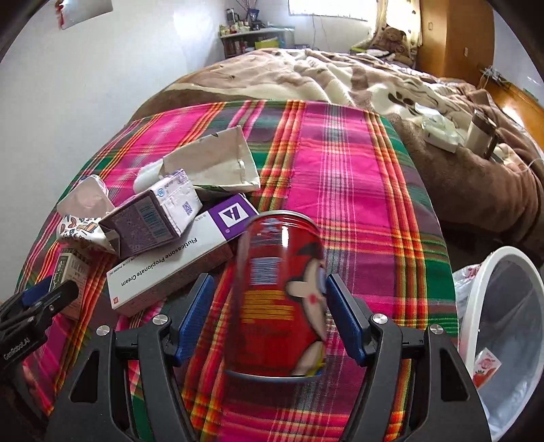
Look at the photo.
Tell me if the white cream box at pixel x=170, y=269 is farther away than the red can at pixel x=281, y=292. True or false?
true
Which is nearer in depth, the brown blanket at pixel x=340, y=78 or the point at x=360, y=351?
The point at x=360, y=351 sits closer.
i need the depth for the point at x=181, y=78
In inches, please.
23.0 in from the camera.
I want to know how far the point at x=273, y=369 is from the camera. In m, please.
The depth is 0.071 m.
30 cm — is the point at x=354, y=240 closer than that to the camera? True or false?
true
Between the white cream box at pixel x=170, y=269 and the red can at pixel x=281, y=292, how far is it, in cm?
Roughly 8.3 cm.
